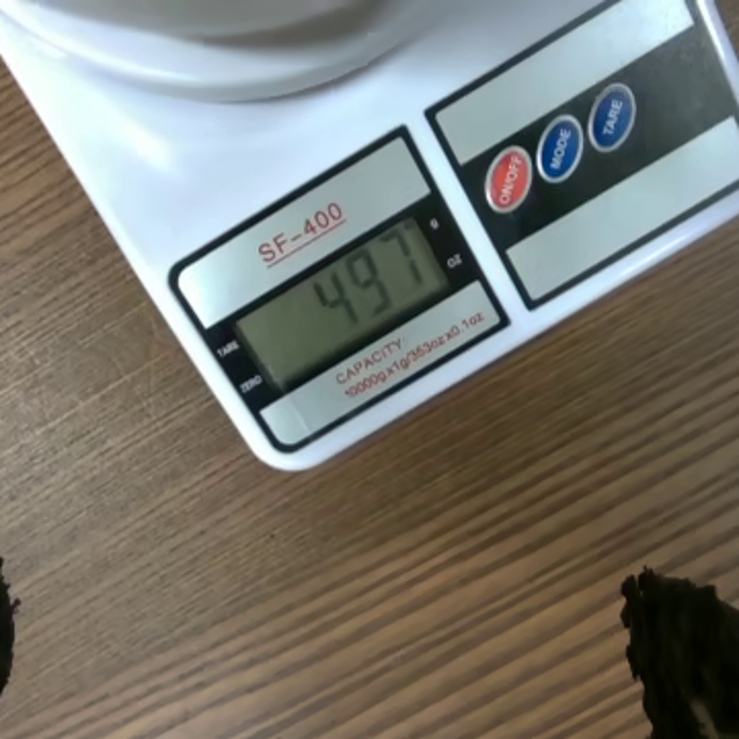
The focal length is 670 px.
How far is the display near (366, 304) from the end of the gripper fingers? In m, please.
0.087
